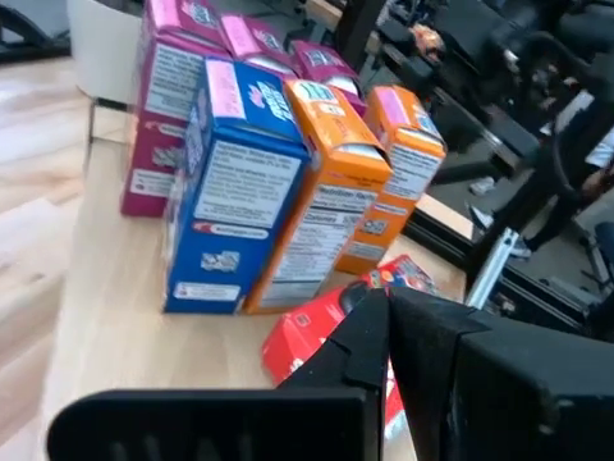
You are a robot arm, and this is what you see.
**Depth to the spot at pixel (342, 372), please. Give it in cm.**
Approx. 6.1 centimetres.

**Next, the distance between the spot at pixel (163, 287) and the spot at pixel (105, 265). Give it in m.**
Approx. 0.038 metres.

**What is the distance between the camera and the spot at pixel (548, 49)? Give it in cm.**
Approx. 31.8 centimetres.

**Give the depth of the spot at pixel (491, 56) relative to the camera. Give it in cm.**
Approx. 30.6 centimetres.

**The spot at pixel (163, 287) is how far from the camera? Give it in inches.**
Approx. 9.6 inches.

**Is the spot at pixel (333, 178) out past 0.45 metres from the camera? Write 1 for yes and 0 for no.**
0

